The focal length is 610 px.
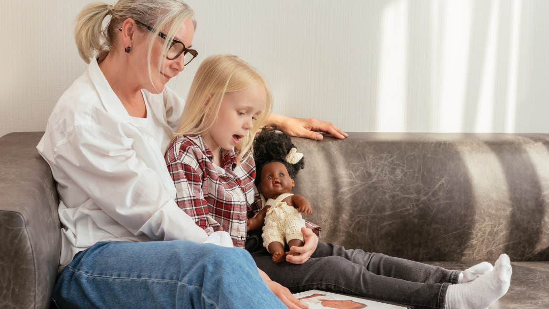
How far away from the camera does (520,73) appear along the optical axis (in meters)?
2.22

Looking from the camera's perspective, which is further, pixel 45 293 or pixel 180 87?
pixel 180 87

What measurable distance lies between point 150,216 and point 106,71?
1.35 ft

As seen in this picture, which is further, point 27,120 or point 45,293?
point 27,120

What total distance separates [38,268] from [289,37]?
123 centimetres

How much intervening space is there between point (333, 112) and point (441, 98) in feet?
1.32

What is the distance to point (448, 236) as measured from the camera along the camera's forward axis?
1.93 m

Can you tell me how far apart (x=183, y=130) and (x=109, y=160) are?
1.07 ft

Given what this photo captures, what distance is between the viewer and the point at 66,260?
55.3 inches

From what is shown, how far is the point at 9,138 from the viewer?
1.77m

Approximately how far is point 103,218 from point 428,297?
809 millimetres

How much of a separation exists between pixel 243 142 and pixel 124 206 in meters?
0.48

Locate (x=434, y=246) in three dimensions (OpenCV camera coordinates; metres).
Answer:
(0.51, 0.29, 1.94)

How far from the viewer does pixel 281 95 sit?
215 centimetres

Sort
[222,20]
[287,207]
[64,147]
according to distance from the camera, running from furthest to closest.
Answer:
[222,20] → [287,207] → [64,147]

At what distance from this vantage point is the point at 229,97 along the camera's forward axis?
1.68 m

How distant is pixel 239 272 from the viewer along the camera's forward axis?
1211mm

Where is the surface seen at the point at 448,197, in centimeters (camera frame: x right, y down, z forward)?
(55, 14, 192)

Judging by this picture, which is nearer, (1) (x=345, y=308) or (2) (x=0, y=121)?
(1) (x=345, y=308)

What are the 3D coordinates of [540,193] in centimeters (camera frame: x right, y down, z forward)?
(85, 13, 194)

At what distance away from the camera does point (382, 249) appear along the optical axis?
193 centimetres

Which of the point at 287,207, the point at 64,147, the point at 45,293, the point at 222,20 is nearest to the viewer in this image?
the point at 45,293

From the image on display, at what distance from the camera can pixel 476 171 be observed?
1.94 metres
